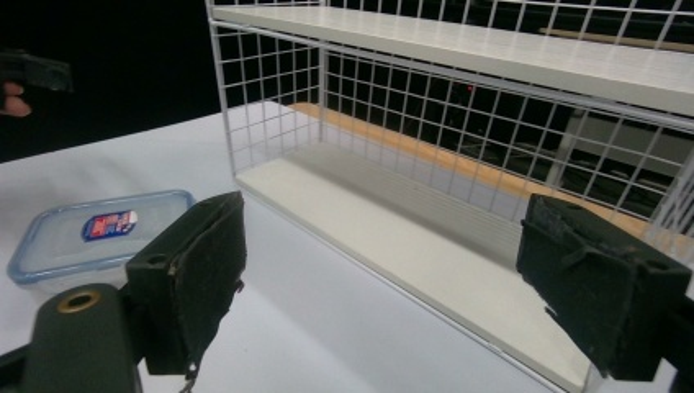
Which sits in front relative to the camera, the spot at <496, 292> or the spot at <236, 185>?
The spot at <496, 292> sits closer.
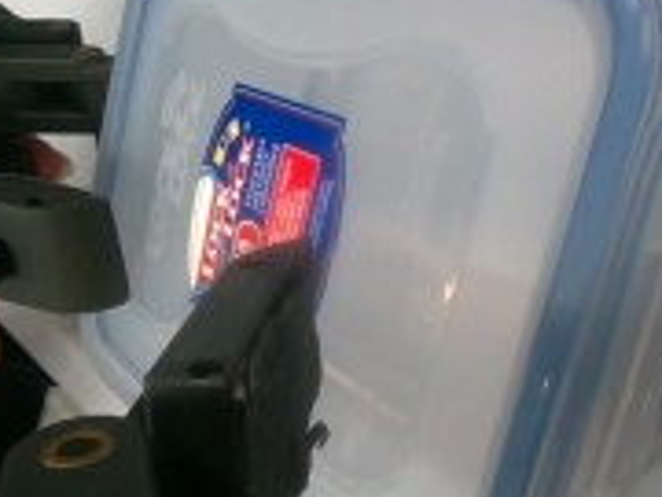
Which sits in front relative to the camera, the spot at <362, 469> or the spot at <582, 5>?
The spot at <582, 5> sits closer.
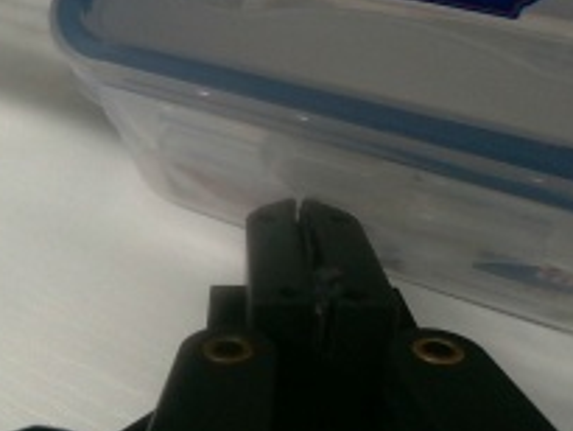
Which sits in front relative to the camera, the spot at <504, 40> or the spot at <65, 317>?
The spot at <504, 40> sits closer.
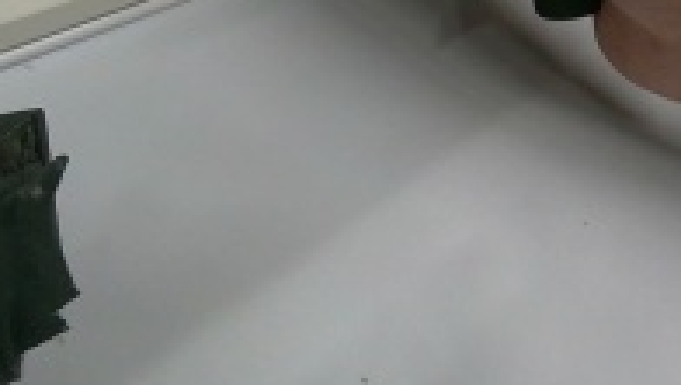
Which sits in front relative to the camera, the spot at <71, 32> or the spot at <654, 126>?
The spot at <71, 32> sits closer.
